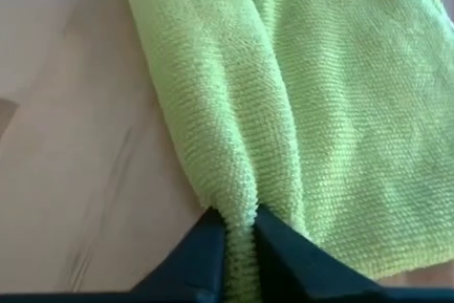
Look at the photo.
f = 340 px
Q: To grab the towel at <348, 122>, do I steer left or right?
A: right
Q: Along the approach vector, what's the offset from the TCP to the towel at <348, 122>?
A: 2.3 cm
